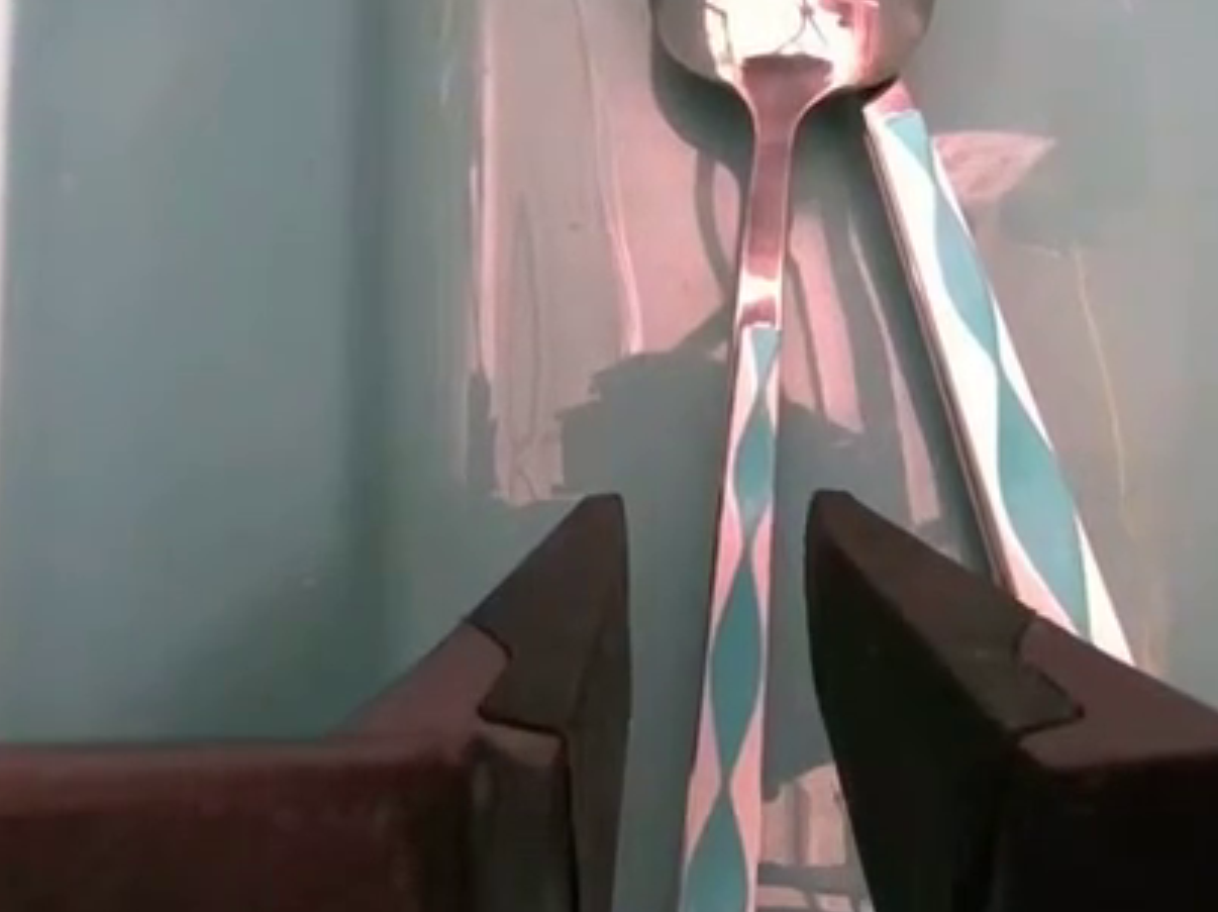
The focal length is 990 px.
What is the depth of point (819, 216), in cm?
13.5
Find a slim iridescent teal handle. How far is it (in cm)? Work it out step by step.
Pixel: (1019, 486)
Edge pixels: (945, 397), (1021, 368)
Size in the image = sqrt((1021 - 945)^2 + (397 - 368)^2) = 81 px
Physical size ≈ 1.1 cm
Depth = focal length * physical size / size in the image = 990 * 1.1 / 81 = 13.4 cm
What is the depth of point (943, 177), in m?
0.131
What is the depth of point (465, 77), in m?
0.138
